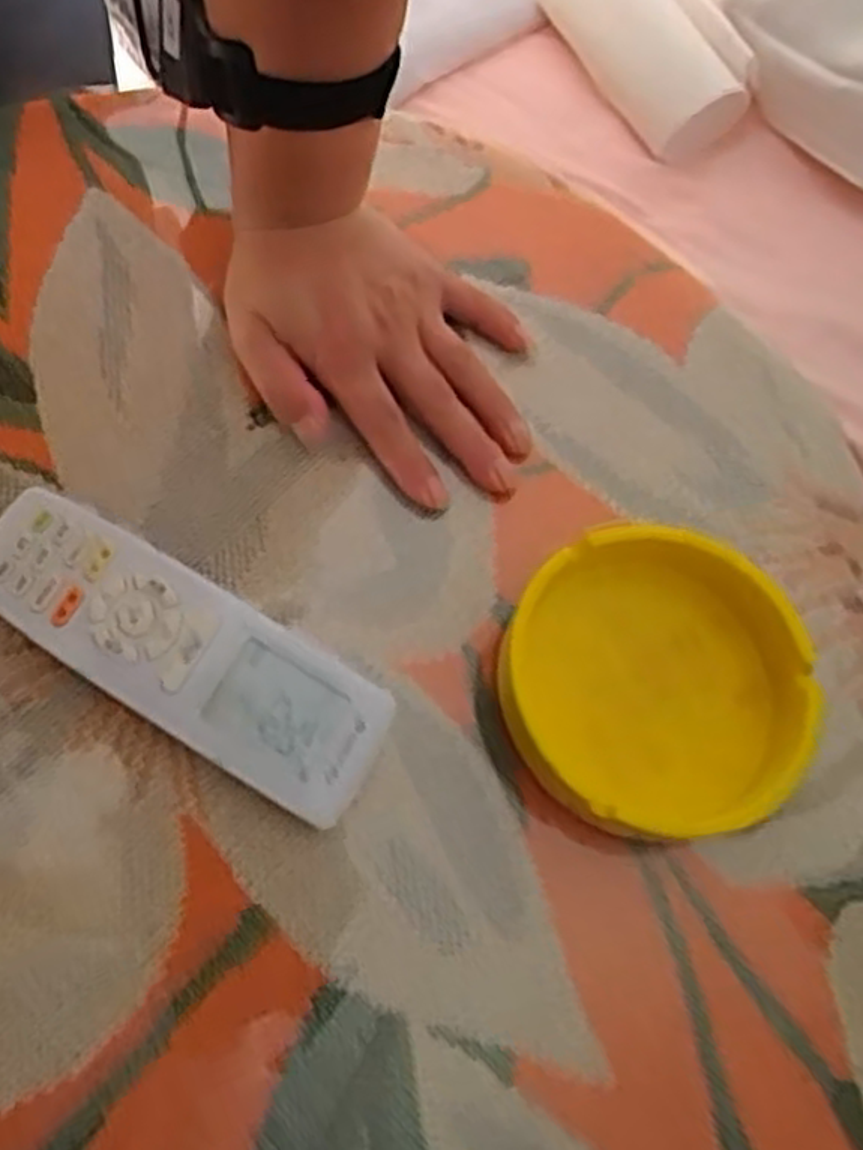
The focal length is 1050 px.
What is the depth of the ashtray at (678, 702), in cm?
37.4
